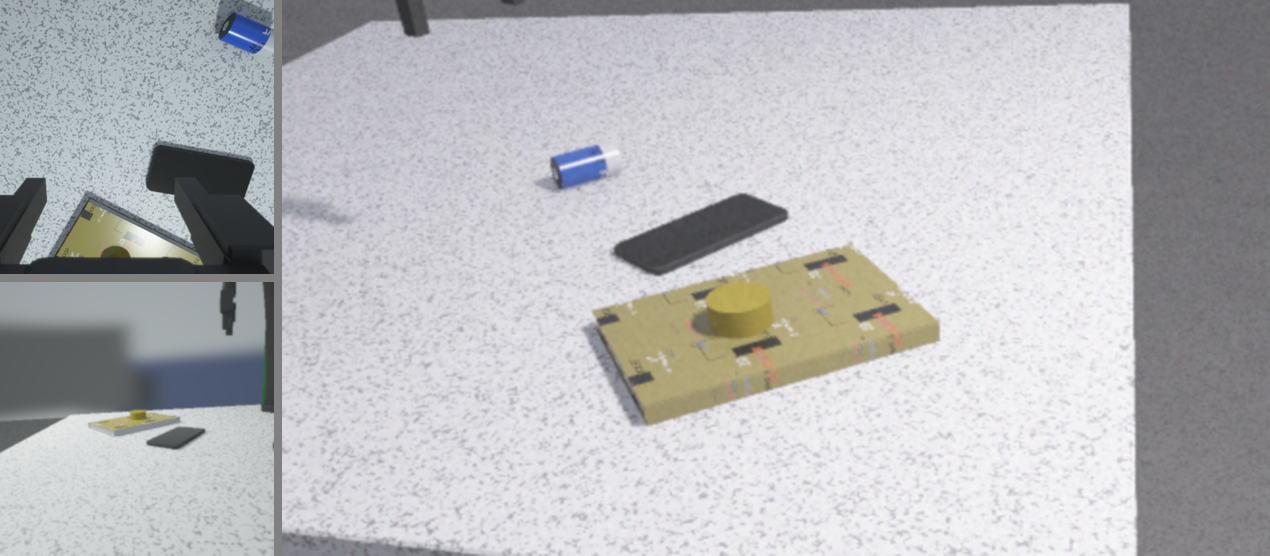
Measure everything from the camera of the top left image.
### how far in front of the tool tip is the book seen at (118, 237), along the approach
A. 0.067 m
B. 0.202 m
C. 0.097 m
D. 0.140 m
B.

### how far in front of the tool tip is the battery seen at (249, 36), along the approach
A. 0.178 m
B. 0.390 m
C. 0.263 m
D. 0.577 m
A.

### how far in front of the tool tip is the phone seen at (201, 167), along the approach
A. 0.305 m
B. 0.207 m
B.

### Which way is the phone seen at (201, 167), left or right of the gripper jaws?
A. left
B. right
B.

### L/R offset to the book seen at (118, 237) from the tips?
Right by 0.014 m.

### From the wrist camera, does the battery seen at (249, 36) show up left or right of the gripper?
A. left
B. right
B.

